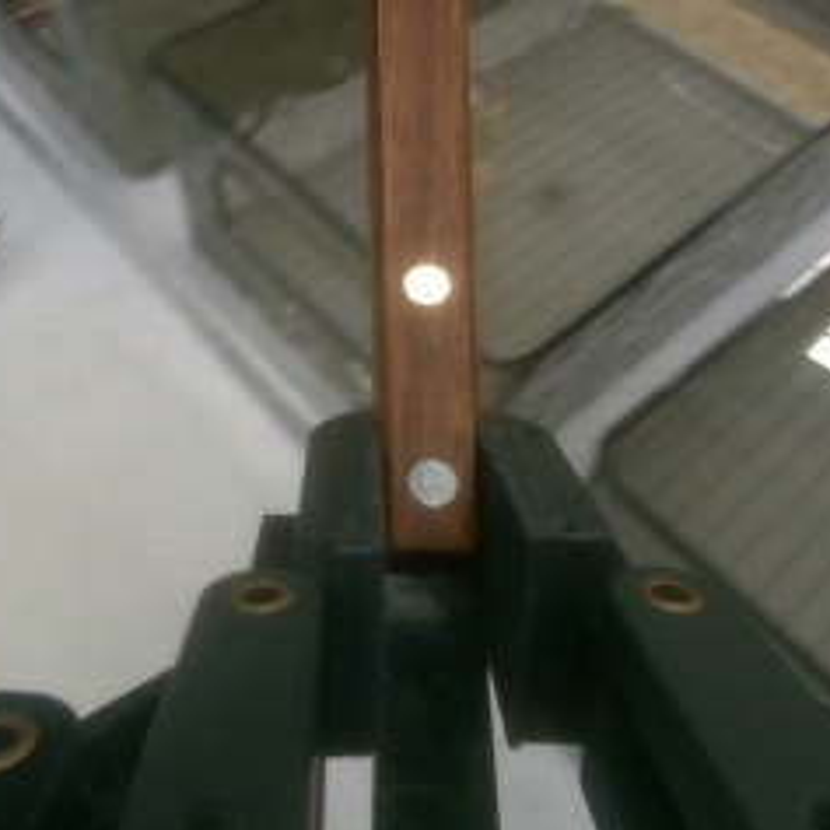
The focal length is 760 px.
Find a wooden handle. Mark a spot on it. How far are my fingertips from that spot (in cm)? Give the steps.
Where the fingertips would meet: pixel (416, 465), depth ≈ 11.2 cm
Wooden handle: pixel (422, 68), depth ≈ 9.3 cm
Ahead = object depth - fingertip depth = 9.3 - 11.2 = -1.9 cm
Right of the fingertips ≈ -0.1 cm
Down from the fingertips ≈ -5.0 cm
Total distance = √(ahead² + right² + down²) = √((-1.9)² + (-0.1)² + (-5.0)²) = 5.3 cm
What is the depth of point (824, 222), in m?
0.31
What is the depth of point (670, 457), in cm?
25.0
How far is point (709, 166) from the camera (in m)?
0.32
